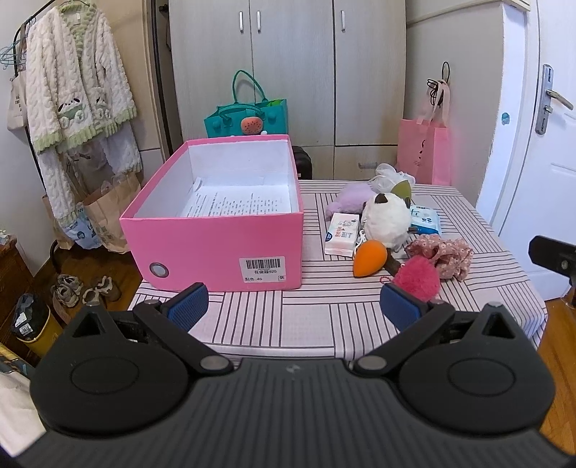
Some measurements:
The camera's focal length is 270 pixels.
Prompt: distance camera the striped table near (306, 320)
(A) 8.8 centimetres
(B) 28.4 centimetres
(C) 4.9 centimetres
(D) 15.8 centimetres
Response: B

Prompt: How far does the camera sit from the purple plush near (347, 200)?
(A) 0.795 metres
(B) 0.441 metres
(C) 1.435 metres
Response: B

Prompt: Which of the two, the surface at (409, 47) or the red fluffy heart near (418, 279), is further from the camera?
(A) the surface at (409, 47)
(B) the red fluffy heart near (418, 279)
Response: A

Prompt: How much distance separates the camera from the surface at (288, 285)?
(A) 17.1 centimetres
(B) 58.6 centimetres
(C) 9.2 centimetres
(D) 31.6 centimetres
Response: D

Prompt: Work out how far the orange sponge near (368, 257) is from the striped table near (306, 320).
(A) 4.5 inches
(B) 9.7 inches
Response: A

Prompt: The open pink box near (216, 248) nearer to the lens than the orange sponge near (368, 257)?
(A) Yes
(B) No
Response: A

